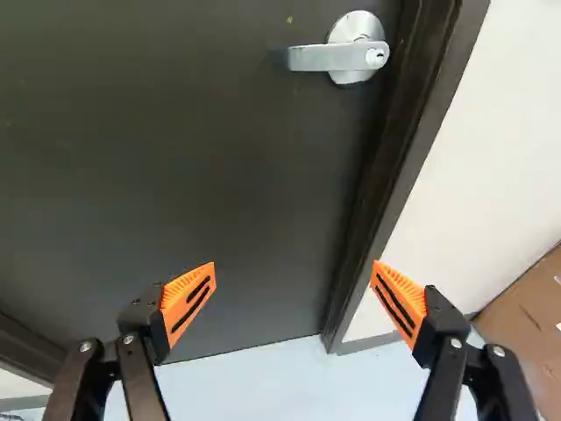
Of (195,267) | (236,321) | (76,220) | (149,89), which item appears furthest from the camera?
(236,321)

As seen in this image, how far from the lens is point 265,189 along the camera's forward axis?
422mm

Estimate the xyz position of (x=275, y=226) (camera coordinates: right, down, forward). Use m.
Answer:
(-0.029, 0.015, 0.493)

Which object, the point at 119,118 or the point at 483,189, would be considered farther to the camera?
the point at 483,189

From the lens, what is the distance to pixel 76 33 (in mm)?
238

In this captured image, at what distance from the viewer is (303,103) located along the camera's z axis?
33.2 centimetres

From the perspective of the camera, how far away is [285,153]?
380mm

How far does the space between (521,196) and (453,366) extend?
650mm

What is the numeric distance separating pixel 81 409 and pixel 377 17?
0.45m

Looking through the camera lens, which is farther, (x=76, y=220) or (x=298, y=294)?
(x=298, y=294)

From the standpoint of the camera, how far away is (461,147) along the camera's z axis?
1.194ft

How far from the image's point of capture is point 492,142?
37.2 cm

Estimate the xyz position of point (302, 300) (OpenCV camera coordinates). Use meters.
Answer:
(0.053, 0.284, 0.739)

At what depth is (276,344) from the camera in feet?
3.10

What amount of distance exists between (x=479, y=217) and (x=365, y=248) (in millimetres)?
310

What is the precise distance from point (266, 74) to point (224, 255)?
1.296 ft

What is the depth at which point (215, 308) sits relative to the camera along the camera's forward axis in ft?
2.18
